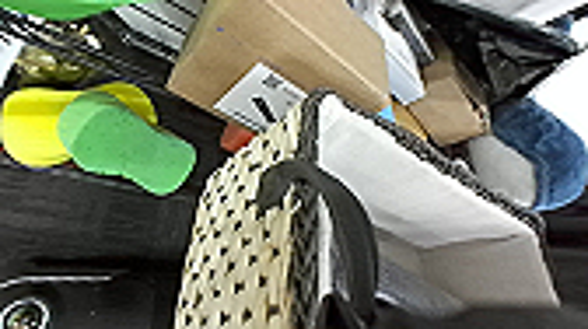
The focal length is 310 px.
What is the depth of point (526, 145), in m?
0.49
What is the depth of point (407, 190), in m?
0.35
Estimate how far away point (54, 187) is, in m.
0.69
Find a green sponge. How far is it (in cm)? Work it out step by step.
Location: (117, 145)
Endpoints: (64, 111), (179, 184)
Span in the image = sqrt((179 - 64)**2 + (184 - 111)**2) = 136 px
Real span ~ 22.4 cm
Distance from the camera = focal length * real span / span in the image = 310 * 22.4 / 136 = 51.1 cm
